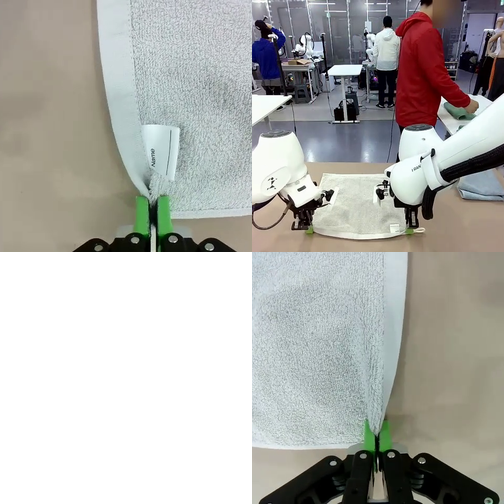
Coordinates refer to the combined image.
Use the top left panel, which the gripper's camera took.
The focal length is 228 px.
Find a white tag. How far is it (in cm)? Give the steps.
Location: (161, 151)
Opposite edges: (158, 173), (160, 125)
Size in pixels = √((160 − 158)² + (173 − 125)²) = 48 px
Actual size ≈ 3.2 cm
Depth = focal length × actual size ÷ size in pixels = 228 × 3.2 ÷ 48 = 15.2 cm
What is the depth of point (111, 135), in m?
0.146
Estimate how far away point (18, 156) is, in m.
0.155
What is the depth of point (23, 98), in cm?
13.7
